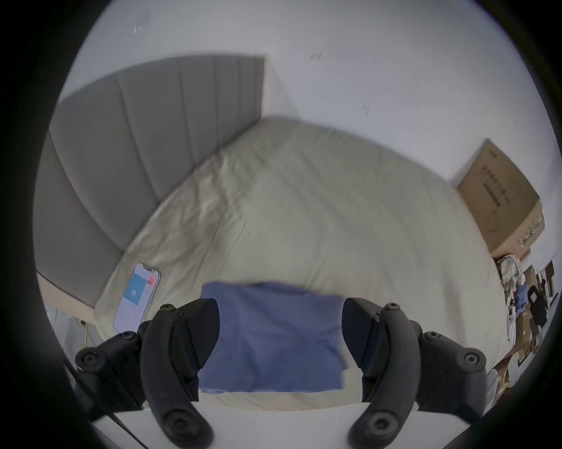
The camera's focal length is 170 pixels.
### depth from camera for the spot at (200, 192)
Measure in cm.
about 40.0 centimeters

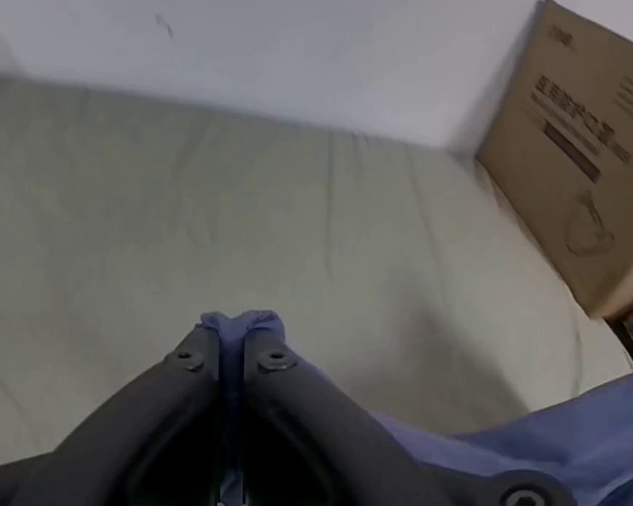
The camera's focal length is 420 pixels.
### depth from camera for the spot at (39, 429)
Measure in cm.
about 33.7 centimeters

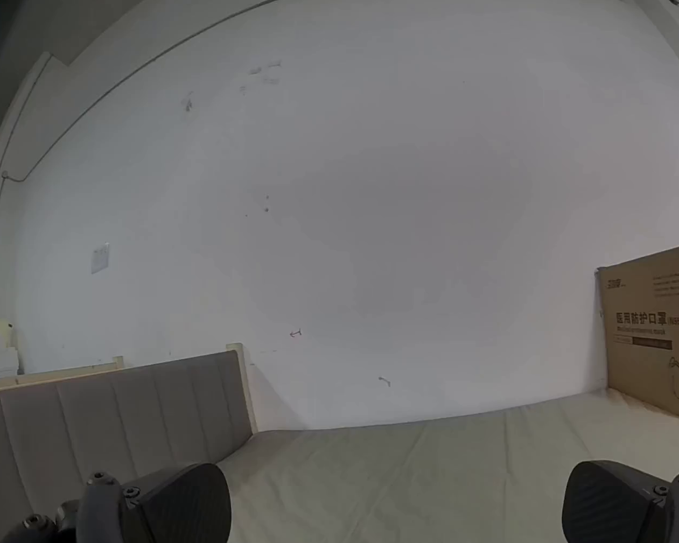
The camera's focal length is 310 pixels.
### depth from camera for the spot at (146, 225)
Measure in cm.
about 154.7 centimeters

